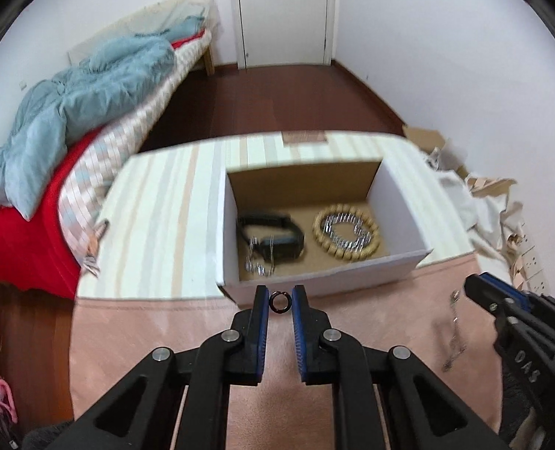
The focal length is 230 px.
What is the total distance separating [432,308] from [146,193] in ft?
1.38

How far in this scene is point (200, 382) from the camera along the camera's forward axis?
4.8cm

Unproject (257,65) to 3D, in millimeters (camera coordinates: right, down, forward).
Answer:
(-206, -1614, 1861)

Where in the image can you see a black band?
(273,233)

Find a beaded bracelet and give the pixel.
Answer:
(347, 233)

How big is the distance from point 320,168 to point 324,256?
9.6cm

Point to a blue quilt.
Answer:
(85, 104)

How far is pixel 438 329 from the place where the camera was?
0.612 ft

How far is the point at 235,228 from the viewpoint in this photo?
23.9cm

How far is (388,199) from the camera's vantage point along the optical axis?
230 millimetres

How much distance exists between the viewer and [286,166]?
22.6cm

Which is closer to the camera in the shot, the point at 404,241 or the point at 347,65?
the point at 404,241

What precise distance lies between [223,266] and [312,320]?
0.10 metres

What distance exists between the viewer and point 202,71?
179.2 centimetres

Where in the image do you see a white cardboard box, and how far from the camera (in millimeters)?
(325,273), 162 millimeters

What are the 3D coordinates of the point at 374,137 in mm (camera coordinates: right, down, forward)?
(178, -162, 370)

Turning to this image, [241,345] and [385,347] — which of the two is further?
[385,347]

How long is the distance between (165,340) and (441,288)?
318 millimetres

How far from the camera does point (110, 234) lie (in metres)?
0.27

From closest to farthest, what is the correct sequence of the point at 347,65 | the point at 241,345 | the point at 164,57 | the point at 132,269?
the point at 241,345 → the point at 132,269 → the point at 164,57 → the point at 347,65

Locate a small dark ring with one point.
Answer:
(280,301)

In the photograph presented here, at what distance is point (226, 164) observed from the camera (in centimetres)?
33.2
